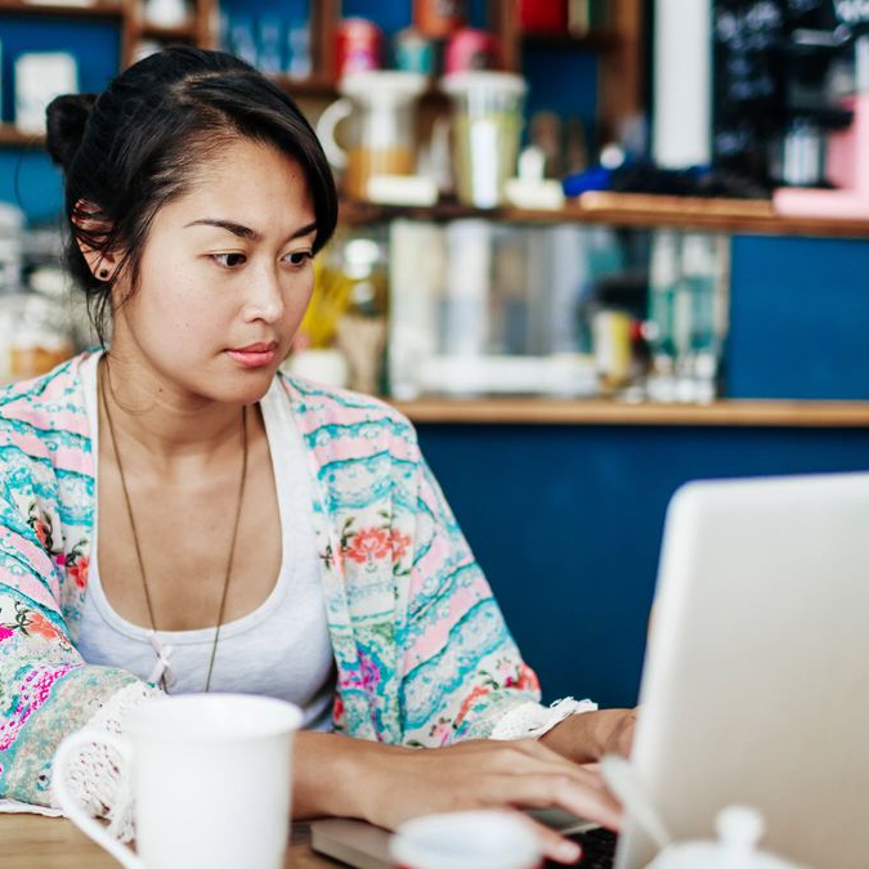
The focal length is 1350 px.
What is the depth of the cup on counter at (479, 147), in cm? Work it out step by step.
Edges: (485, 69), (485, 209)
Physical size ≈ 31.2 cm
Size in the image = 209 - 69 = 140 px
Distance from the camera = focal length · physical size / size in the image = 1350 · 31.2 / 140 = 300.9 cm
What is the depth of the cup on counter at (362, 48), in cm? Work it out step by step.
Edges: (358, 17), (358, 73)
Physical size ≈ 19.1 cm
Size in the image = 73 - 17 = 56 px
Distance from the camera = focal length · physical size / size in the image = 1350 · 19.1 / 56 = 460.4 cm
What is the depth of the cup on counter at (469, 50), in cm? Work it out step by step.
Edges: (444, 50), (493, 50)
Physical size ≈ 16.6 cm
Size in the image = 493 - 444 = 49 px
Distance from the camera = focal length · physical size / size in the image = 1350 · 16.6 / 49 = 457.3 cm
